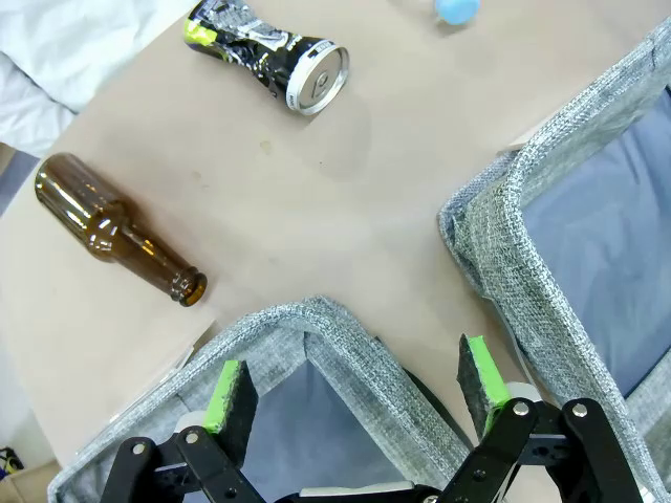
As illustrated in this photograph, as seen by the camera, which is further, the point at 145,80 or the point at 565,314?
the point at 145,80

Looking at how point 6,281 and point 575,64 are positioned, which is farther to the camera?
point 6,281

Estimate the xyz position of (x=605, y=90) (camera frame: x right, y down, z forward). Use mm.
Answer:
(116, -72, 123)

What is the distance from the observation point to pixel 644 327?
0.201m

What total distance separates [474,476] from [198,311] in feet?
0.760

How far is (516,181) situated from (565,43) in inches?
8.92

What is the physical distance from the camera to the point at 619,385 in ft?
0.653

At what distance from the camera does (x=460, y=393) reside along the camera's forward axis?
0.752 feet

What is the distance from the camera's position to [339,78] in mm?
252

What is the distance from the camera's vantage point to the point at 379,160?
0.827ft

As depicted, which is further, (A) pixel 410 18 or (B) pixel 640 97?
(A) pixel 410 18

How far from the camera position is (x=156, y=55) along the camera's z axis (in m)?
0.292

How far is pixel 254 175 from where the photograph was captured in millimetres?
265

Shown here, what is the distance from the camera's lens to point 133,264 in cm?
23.5

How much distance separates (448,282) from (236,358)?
0.138 meters

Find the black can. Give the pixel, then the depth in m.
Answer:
(267, 53), 0.222 m

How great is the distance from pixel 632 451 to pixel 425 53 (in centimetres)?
28.5

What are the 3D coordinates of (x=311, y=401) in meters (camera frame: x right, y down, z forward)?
(-0.016, 0.096, 0.239)
